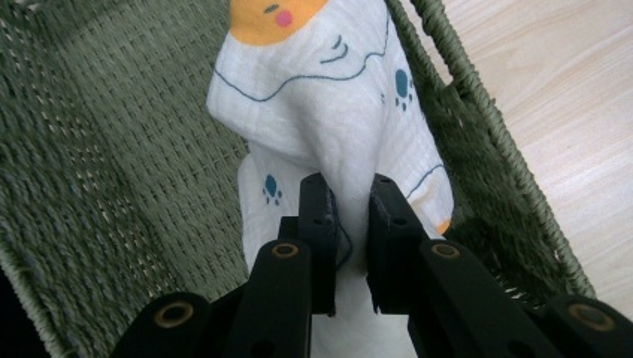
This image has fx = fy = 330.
Prompt: Is the point at <577, 170> in front of the white printed cloth @ <329, 96>, as seen from the camera? Return a boolean.
Response: false

Prompt: The point at <90, 223> vs the point at <348, 258>: is the first one nearer the camera? Return a boolean.
Response: false

Prompt: What's farther from the viewpoint: the point at <435, 308> or the point at <224, 248>?
Response: the point at <224, 248>

Prompt: How far is the point at <24, 91> from me, looking through this camera? In mm, please. No need to be exact. Say it as you would aloud.
Response: two hundred thirty-eight millimetres

